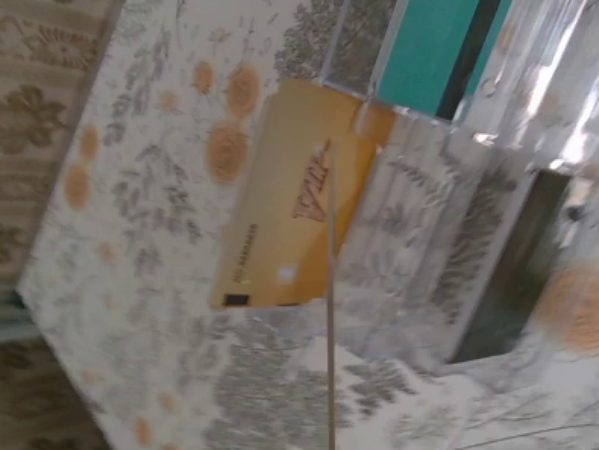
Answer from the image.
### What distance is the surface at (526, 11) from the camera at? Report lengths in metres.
Roughly 0.272 metres.

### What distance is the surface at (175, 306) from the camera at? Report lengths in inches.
It's 17.1 inches away.

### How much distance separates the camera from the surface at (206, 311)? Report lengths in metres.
It's 0.413 metres away.

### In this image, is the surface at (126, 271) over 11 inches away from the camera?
Yes.

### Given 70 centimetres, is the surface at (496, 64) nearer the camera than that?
Yes.

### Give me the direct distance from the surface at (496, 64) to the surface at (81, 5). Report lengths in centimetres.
About 34.8 centimetres.

